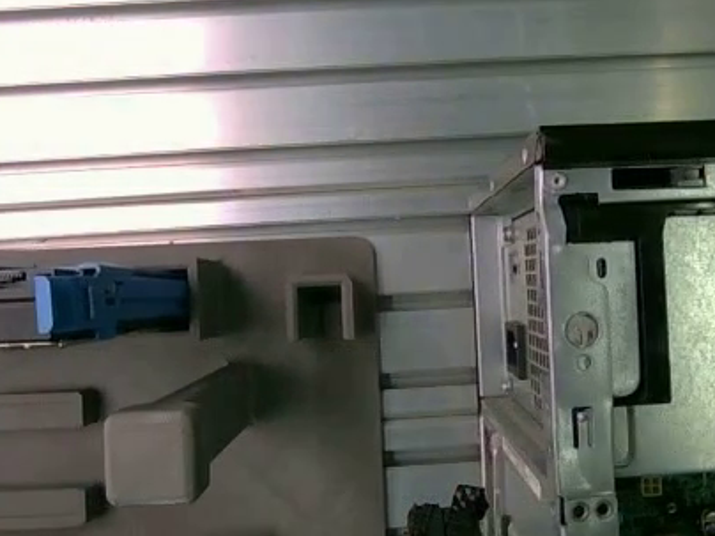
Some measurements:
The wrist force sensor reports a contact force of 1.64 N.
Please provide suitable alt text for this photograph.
A grey-brown fixture holding a blue component sits beside an open metal electronics chassis on a ridged metallic surface.
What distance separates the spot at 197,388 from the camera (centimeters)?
Approx. 27.2 centimeters.
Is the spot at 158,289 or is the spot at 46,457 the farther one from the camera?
The spot at 46,457.
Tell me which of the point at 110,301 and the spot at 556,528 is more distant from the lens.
The point at 110,301.
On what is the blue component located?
On the grey-brown fixture plate
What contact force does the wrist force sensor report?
1.64 N
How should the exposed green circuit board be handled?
Gently, by its edges, with antistatic precautions
